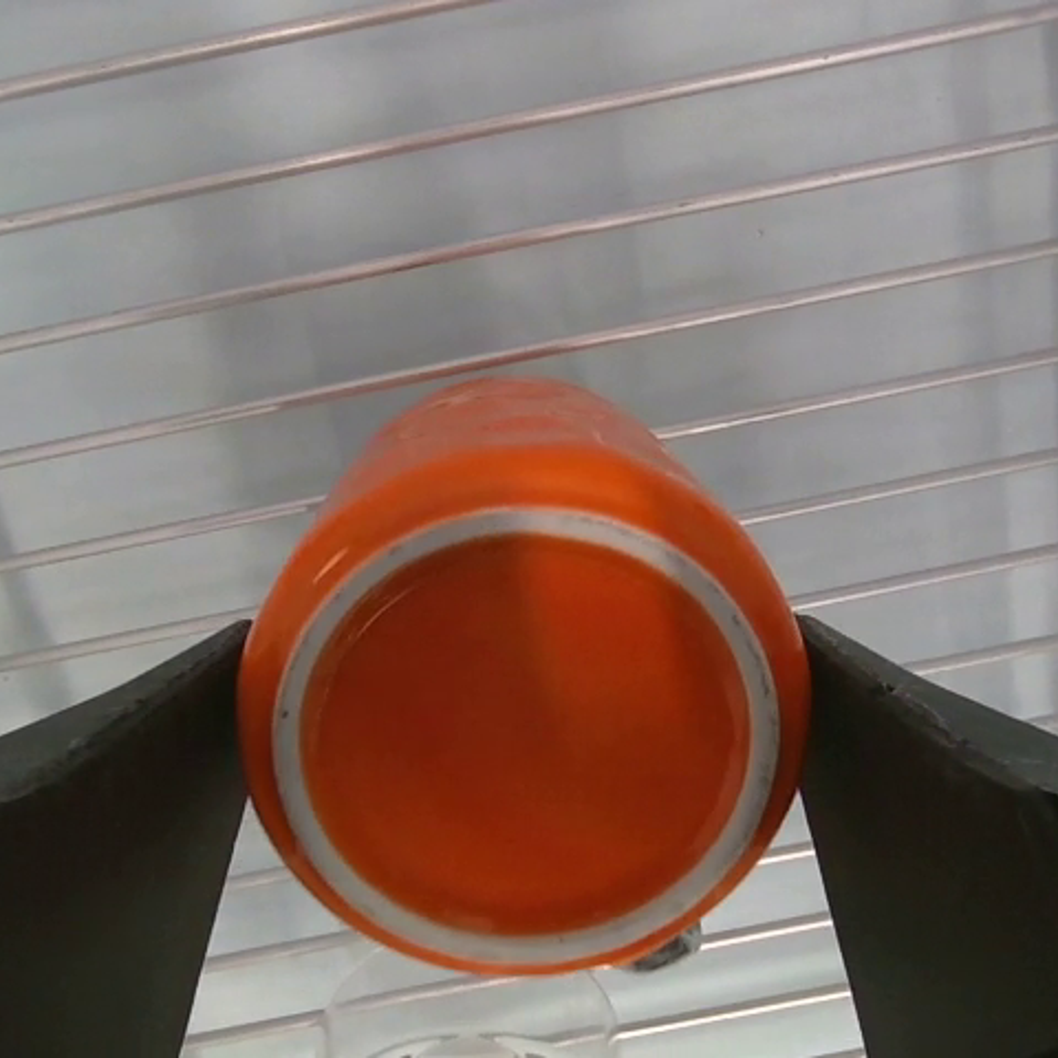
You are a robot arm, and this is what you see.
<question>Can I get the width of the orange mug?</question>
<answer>about 7.9 centimeters</answer>
